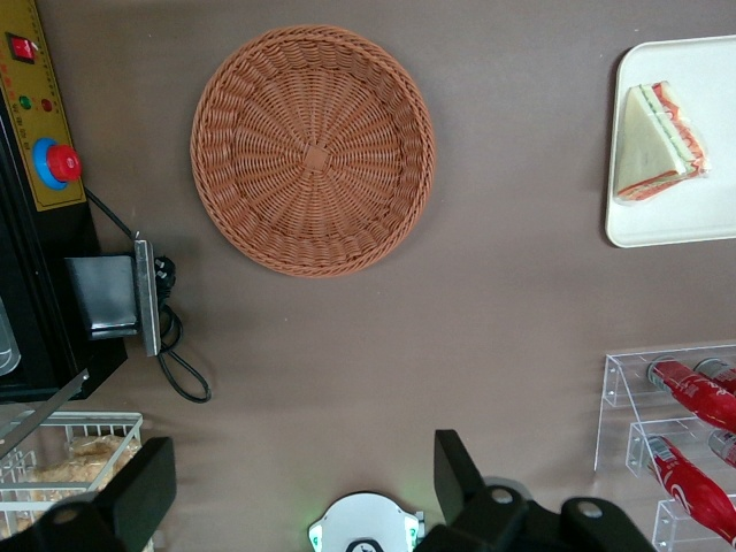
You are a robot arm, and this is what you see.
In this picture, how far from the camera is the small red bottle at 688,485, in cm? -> I'd say 58.4 centimeters.
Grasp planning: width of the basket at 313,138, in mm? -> I'd say 290 millimeters.
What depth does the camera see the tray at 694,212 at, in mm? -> Looks like 631 millimeters.
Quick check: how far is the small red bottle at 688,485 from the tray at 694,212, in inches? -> Just about 14.7 inches.
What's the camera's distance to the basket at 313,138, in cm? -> I'd estimate 56.3 centimeters.
